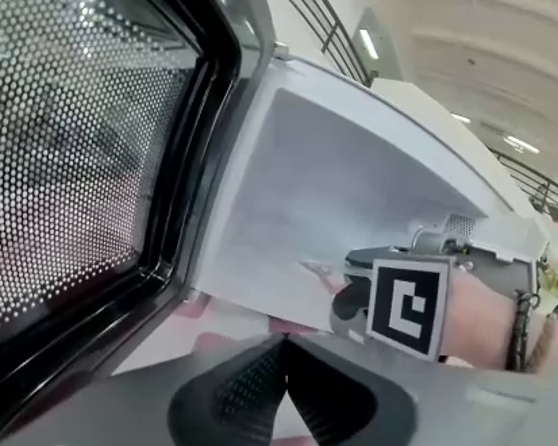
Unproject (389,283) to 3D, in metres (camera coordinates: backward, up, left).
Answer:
(-0.109, -0.036, -0.067)

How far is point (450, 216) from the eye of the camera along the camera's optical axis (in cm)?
23.5

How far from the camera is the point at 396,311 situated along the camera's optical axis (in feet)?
0.331

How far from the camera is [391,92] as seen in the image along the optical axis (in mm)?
2976

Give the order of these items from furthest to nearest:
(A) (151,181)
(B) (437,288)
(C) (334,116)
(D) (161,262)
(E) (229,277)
(E) (229,277) → (C) (334,116) → (D) (161,262) → (A) (151,181) → (B) (437,288)

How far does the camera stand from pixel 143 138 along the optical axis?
9.1 cm

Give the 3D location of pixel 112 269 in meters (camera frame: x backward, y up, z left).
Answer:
(-0.097, -0.025, 0.095)

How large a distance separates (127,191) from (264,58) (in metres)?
0.124

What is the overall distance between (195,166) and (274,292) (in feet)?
0.473

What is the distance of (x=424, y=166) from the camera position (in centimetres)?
17.1

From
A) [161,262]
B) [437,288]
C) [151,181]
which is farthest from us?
[161,262]

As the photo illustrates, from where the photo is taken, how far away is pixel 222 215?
0.185 metres

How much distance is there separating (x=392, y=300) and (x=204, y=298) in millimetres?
183

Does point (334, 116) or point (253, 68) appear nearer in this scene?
point (253, 68)

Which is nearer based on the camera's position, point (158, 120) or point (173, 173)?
point (158, 120)

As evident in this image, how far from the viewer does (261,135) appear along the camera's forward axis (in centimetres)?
17.8

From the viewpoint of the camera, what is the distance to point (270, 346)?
85mm

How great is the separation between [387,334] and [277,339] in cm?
6.8

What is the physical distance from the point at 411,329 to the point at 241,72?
177mm

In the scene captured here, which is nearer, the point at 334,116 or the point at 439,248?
the point at 439,248

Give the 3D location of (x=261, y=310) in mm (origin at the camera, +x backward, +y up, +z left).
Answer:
(-205, -93, 19)

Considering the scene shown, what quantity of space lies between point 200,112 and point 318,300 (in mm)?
203

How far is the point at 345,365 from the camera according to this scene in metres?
0.066
